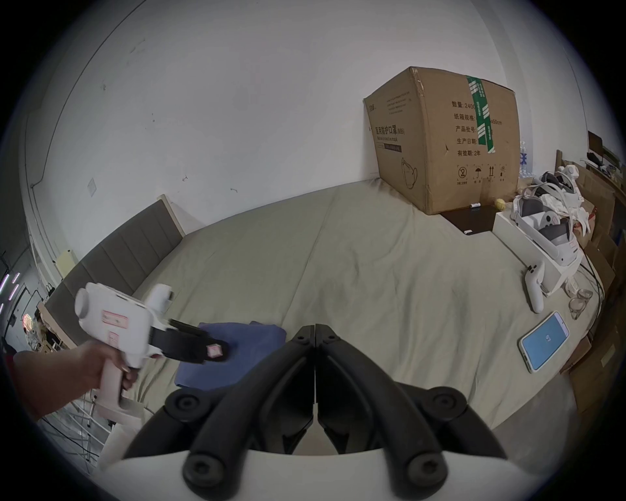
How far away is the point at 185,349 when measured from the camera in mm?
183

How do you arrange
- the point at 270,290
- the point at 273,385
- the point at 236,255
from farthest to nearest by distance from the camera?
the point at 236,255 > the point at 270,290 > the point at 273,385

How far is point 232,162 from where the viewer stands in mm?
1018

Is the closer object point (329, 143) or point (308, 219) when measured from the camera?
point (308, 219)

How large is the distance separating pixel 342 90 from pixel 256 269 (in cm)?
105.5

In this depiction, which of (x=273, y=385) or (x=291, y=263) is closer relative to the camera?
(x=273, y=385)

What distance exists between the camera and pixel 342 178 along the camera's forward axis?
108.7 cm

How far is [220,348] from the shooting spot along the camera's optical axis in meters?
0.235

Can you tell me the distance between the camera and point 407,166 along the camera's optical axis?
62.0cm

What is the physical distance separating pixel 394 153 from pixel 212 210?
119.8 centimetres

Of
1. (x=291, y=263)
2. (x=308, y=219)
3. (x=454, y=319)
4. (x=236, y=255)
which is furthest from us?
(x=308, y=219)

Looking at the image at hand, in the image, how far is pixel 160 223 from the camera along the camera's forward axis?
3.357 ft

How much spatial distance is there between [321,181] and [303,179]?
11.2cm

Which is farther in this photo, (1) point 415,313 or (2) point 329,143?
(2) point 329,143

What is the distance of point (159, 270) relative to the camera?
2.717 ft

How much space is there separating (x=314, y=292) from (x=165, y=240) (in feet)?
4.099

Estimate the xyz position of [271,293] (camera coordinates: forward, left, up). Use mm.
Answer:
(445, 102, -105)

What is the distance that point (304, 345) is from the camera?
0.085 meters

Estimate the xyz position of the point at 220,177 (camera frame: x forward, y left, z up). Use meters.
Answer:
(1.065, 0.613, 0.485)

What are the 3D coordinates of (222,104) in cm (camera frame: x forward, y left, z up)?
(80.3, 55.0, 88.6)

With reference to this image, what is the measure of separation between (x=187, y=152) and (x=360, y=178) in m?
1.168

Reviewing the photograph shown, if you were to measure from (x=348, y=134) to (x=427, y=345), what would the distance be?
1.089m

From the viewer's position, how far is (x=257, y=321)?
0.380m
